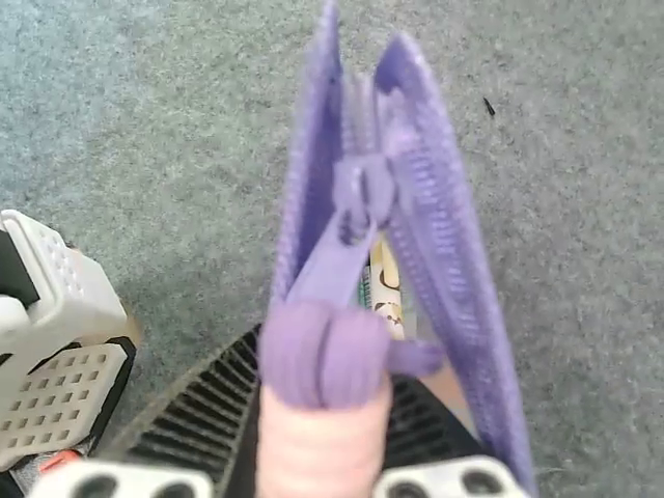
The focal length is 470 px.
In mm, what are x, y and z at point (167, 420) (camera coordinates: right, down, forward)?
(-33, 33, 89)

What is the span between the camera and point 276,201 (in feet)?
0.975

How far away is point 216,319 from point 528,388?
190 millimetres

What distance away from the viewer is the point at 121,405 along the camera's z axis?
0.866ft

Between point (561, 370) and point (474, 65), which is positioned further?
point (474, 65)

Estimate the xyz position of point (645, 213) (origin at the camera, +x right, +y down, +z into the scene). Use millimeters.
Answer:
(200, -24, 309)

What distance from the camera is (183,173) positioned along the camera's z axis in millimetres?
298

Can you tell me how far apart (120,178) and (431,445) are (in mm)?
272

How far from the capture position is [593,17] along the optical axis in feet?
1.132

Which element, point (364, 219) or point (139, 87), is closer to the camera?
point (364, 219)

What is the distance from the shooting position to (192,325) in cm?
27.6

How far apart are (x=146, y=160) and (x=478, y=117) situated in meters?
0.221

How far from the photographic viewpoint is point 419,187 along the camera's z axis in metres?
0.109

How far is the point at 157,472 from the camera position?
0.075 meters

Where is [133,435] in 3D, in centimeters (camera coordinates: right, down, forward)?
(-3.8, 3.4, 8.5)

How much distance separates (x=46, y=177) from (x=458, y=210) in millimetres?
283

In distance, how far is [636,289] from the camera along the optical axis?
0.296m

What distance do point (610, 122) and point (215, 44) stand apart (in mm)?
278

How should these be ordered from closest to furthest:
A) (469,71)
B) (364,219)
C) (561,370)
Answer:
(364,219) → (561,370) → (469,71)

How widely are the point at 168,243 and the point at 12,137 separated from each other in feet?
0.407

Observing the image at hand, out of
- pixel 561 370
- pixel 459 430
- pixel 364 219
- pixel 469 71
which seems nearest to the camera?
pixel 459 430

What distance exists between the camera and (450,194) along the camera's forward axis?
10.8 cm

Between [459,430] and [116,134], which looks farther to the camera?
[116,134]
